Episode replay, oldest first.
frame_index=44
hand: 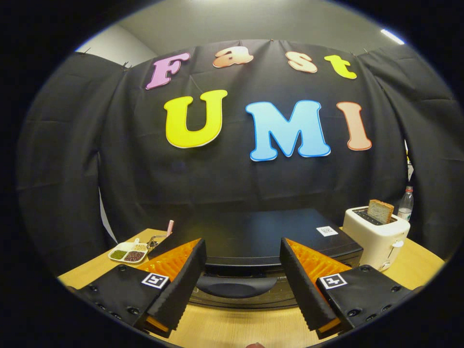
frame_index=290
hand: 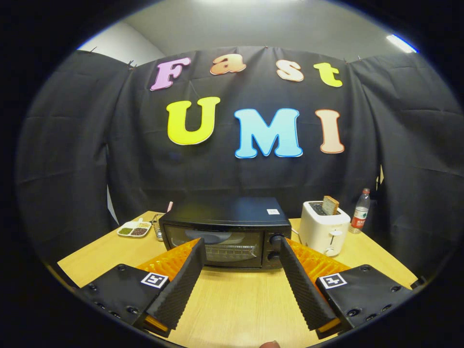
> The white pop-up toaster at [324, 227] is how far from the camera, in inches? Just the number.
14.0
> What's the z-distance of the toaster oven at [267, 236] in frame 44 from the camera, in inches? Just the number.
9.3
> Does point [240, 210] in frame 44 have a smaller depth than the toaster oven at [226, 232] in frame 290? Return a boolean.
False
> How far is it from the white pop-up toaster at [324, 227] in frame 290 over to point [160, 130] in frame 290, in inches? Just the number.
37.8
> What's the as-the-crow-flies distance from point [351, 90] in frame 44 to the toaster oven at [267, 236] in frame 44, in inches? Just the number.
35.6
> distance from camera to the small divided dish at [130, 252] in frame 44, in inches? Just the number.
15.3
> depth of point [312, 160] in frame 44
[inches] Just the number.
22.4
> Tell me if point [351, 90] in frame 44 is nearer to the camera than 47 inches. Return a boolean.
True
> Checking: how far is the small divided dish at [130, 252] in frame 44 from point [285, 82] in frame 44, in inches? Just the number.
40.8
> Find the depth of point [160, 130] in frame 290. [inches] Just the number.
32.9
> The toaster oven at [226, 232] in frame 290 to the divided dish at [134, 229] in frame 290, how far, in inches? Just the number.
17.3
